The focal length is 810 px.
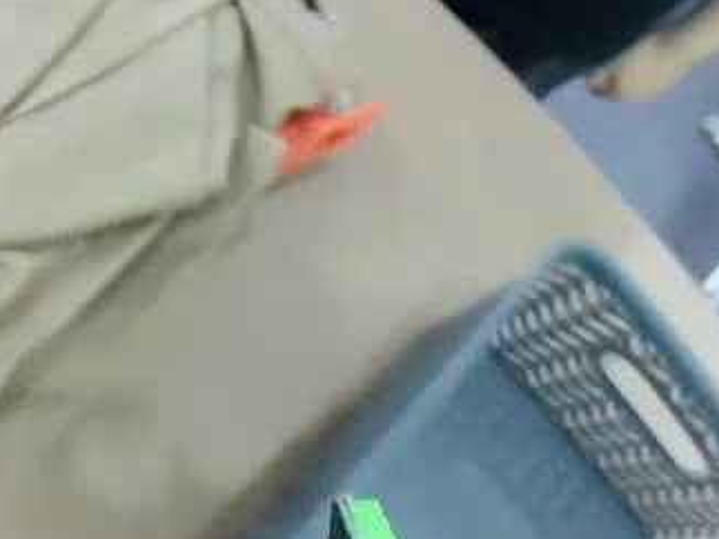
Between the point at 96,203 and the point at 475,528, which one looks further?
the point at 475,528

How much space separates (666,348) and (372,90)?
22.8 cm

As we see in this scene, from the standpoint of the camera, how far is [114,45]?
324 mm

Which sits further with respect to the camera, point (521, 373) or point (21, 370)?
point (521, 373)

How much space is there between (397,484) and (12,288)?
0.737 ft

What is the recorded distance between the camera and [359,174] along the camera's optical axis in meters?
0.459

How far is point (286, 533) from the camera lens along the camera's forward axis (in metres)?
0.302

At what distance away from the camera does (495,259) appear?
1.567 ft

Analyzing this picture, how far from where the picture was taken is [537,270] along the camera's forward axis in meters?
0.334

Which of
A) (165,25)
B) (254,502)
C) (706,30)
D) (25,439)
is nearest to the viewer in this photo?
(165,25)

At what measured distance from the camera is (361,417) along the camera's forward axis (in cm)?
39.1

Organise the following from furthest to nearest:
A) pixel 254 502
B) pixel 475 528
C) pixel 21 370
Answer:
pixel 475 528
pixel 254 502
pixel 21 370

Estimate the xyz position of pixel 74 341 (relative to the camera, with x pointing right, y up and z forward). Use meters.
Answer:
(-0.110, -0.027, 0.300)

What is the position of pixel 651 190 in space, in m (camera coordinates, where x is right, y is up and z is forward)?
(0.661, 0.185, 1.759)

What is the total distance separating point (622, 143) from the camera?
5.776 ft

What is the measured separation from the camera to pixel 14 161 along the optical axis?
0.985 feet

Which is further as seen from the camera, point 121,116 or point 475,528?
point 475,528

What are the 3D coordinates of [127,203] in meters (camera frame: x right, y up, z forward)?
(-0.087, 0.026, 0.300)

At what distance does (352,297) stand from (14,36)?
0.220 metres

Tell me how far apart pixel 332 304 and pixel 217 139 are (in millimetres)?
145

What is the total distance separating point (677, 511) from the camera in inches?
16.87

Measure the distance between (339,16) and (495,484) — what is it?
0.951 ft

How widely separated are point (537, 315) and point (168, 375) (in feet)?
0.617
